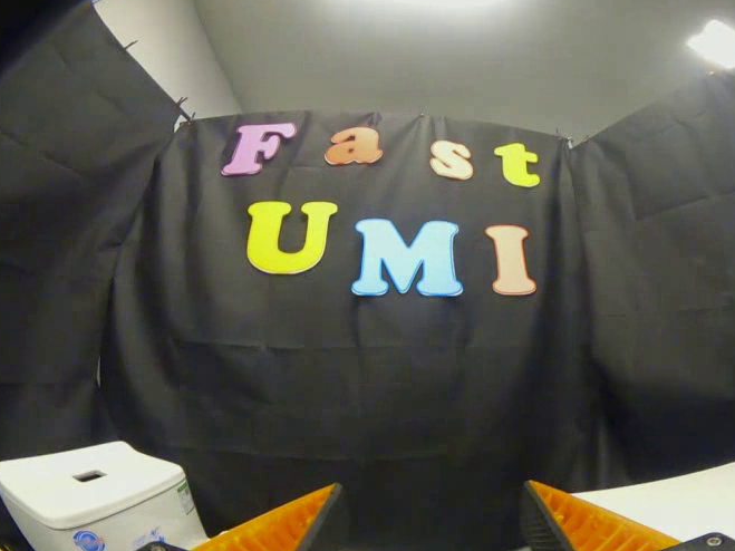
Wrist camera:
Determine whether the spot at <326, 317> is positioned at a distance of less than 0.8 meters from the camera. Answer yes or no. No.
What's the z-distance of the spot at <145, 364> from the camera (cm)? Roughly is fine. The depth is 109 centimeters.
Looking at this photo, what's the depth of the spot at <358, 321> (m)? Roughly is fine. Close to 1.15 meters.
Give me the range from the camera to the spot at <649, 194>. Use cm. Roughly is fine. It's roughly 95 centimeters from the lens.
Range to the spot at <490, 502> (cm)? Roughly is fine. I'd estimate 91 centimeters.
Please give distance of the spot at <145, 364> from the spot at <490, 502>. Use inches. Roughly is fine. Best guess: 51 inches.
